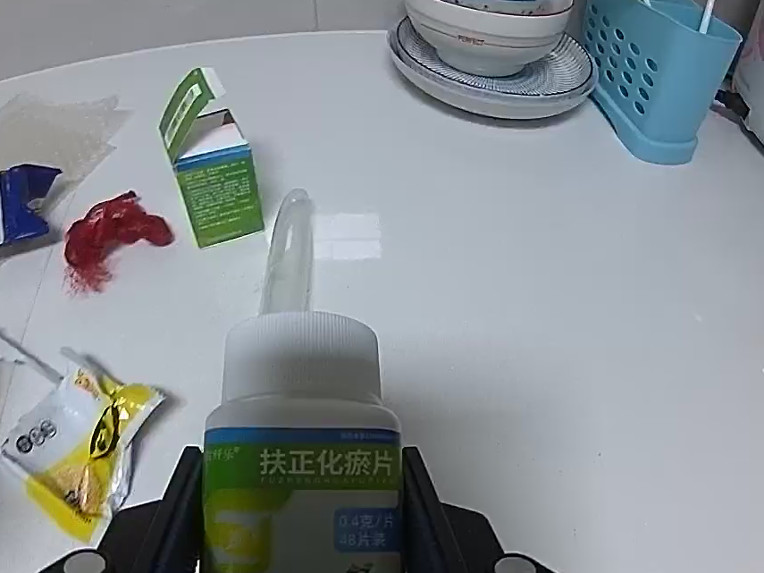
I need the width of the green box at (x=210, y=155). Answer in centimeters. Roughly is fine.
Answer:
5 centimeters.
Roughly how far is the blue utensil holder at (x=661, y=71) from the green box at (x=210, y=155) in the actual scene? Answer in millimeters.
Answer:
346 millimeters.
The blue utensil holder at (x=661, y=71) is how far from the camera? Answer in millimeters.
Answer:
328 millimeters.
